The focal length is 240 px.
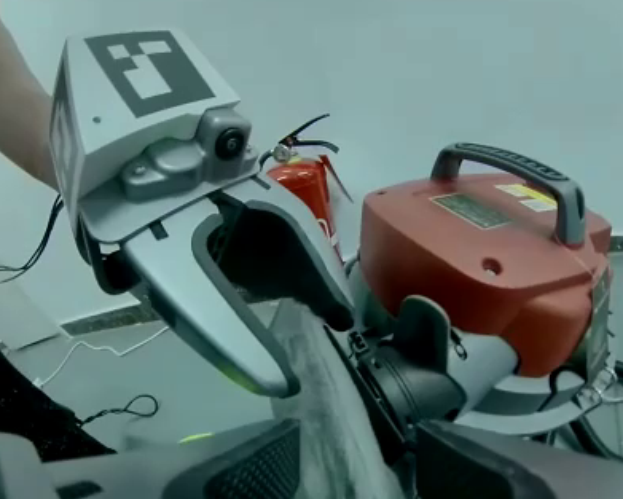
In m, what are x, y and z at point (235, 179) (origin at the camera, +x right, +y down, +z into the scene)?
(-0.044, -0.041, 0.141)

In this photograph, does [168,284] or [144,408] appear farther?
[144,408]

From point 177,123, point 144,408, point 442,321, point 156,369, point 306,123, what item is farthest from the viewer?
point 156,369

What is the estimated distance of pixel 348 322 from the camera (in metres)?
0.132

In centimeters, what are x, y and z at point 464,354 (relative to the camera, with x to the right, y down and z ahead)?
(8.4, 5.6, 10.6)

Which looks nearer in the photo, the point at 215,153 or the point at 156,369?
the point at 215,153

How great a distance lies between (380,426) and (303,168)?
0.451m

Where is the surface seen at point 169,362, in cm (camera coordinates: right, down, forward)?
(-45.7, 32.7, 65.7)

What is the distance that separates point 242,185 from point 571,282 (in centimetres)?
20.4

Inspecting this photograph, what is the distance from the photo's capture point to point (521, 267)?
0.099 m

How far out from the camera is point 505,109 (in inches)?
17.26

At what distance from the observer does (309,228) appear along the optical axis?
0.503 ft

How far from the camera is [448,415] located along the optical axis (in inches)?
4.42

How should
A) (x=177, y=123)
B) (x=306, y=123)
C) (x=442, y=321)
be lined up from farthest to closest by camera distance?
(x=306, y=123), (x=177, y=123), (x=442, y=321)

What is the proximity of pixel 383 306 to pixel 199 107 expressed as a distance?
17.2 cm

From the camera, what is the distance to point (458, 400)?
0.337 feet

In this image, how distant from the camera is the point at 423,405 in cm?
10.0

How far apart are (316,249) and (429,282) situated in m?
0.069

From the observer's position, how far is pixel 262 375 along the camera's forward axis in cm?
8.7

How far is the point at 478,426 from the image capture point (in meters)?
0.116

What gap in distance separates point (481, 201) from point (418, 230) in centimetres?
8.1

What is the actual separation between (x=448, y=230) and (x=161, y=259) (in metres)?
0.155

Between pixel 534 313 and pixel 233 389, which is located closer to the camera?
pixel 534 313
